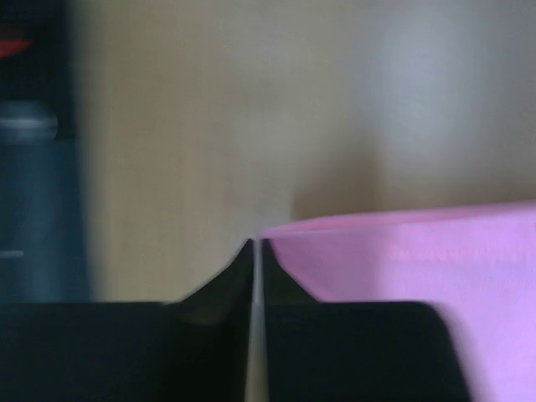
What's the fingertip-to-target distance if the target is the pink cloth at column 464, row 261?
~9.7 centimeters.
